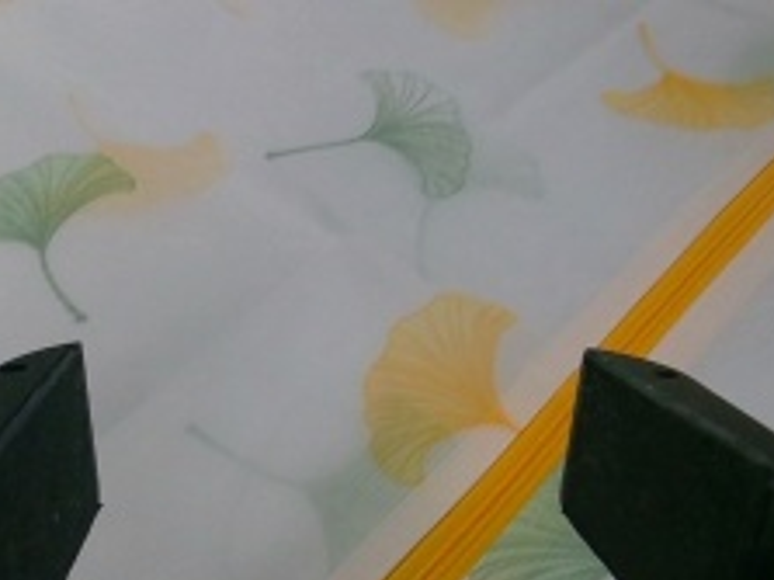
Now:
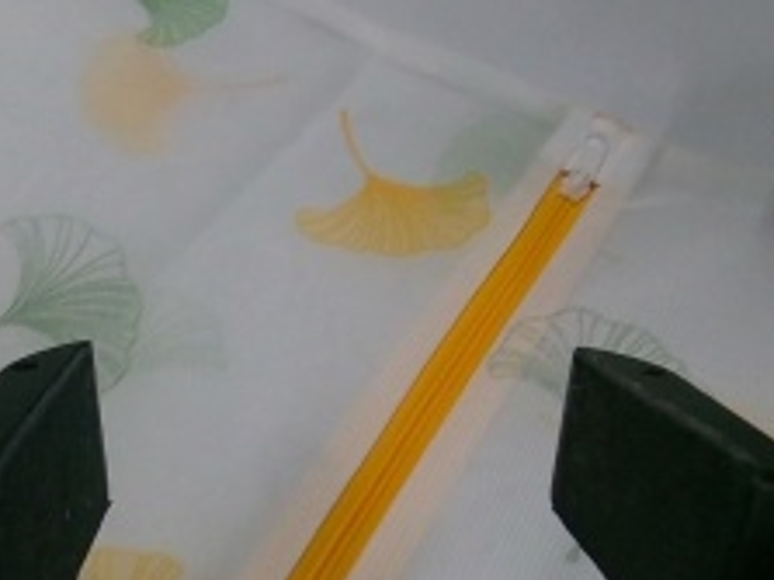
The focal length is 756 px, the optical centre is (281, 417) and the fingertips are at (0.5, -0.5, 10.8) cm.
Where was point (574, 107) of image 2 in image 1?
out of view
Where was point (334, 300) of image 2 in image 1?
[637, 157]
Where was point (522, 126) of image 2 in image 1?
out of view
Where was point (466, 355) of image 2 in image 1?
[761, 206]
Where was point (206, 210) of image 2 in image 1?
[525, 82]
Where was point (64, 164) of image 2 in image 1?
[407, 38]
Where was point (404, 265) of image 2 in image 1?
[701, 137]
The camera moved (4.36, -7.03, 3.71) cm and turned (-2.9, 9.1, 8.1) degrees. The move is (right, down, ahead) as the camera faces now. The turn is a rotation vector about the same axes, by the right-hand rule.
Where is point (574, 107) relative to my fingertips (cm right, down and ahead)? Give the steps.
Match in image 1: out of view, so can't triangulate
Depth ≈ 23.9 cm
Right of the camera = (x - centre x) · depth / focal length = (574 - 281) · 23.9 / 756 = 9.3 cm
Down from the camera = (y - centre y) · depth / focal length = (107 - 417) · 23.9 / 756 = -9.8 cm
From the fingertips = (right, down, depth) - fingertips = (9.3, -9.8, 23.9) - (0.5, -0.5, 10.8) = (8.8, -9.3, 13.1) cm
Between the fingers? no
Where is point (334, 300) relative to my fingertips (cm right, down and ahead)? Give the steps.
Match in image 1: (637, 157)
Lens distortion: small
With the camera's turn undone = (637, 157) rotated by (2.9, -9.1, -8.1) degrees = (465, 91)
Shift in y = 91 - 300 = -209 px
Pixels from centre = 91 - 417 = -326 px
Depth = (focal length · move down - pixels from centre · move ahead) / shift = (756 · (-7.03) - (-326) · 3.71) / (-209) = (-5314.68 - (-1209.46)) / (-209) = -4105.22 / (-209) = 19.6 cm
Right of the camera = (x - centre x) · depth / focal length = (334 - 281) · 19.6 / 756 = 1.4 cm
Down from the camera = (y - centre y) · depth / focal length = (300 - 417) · 19.6 / 756 = -3.0 cm
From the fingertips = (right, down, depth) - fingertips = (1.4, -3.0, 19.6) - (0.5, -0.5, 10.8) = (0.9, -2.5, 8.8) cm
Between the fingers? no
